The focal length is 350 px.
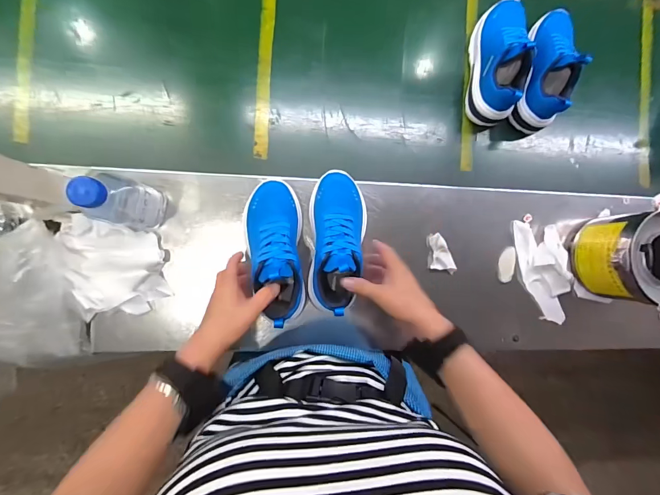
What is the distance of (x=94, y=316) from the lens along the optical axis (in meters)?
0.520

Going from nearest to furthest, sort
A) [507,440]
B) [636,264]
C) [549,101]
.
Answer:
[507,440] → [636,264] → [549,101]

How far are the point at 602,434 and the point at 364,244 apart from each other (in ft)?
5.969

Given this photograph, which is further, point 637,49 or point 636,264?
point 637,49

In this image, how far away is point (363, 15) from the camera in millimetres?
586

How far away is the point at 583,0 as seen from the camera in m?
0.731

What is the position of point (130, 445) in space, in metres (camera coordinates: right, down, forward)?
(-0.171, 0.170, 0.307)

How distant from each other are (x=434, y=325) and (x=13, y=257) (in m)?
0.510

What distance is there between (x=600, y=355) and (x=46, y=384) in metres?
2.176

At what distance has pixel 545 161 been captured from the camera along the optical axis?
62.9 centimetres

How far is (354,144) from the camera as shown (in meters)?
0.578

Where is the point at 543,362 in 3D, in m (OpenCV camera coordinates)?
(1.040, 0.559, 1.693)

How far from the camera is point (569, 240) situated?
59.1 cm

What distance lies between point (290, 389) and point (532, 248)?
1.477 feet

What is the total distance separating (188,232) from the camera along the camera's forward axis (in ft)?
1.782

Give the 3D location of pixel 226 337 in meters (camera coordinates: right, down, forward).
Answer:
(-0.115, 0.100, 0.397)

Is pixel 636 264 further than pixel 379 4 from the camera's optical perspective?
No

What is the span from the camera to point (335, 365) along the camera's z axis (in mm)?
427

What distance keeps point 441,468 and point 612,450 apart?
6.268 ft

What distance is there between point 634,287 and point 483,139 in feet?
1.081

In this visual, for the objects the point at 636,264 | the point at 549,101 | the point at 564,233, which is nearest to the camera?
the point at 636,264

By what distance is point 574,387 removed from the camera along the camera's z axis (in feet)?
5.485
